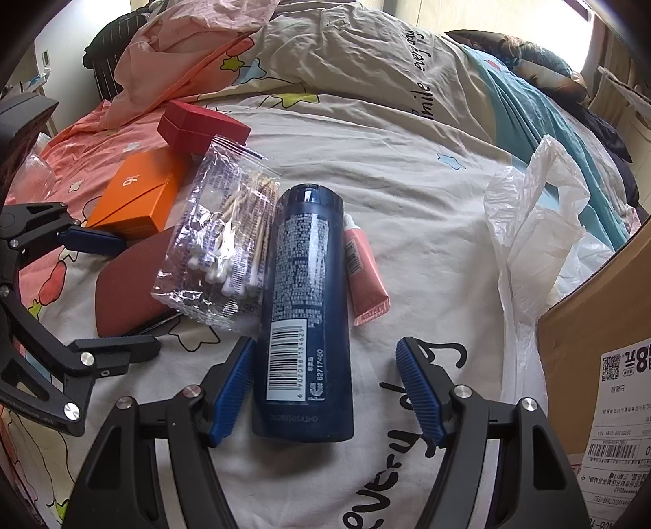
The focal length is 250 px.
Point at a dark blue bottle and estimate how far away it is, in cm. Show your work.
Location: (309, 293)
Edge pixels: (261, 313), (348, 313)
Apparent span = 348 - 261 = 87 px
Actual span: about 3.9 cm
Distance = focal length * actual span / apparent span = 250 * 3.9 / 87 = 11.2 cm
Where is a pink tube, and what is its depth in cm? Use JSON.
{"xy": [361, 268], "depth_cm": 12.8}
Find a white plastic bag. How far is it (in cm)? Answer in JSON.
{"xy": [536, 227], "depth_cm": 12.6}
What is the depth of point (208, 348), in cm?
11.6
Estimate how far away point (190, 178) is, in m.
0.18
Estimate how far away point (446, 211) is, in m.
0.18
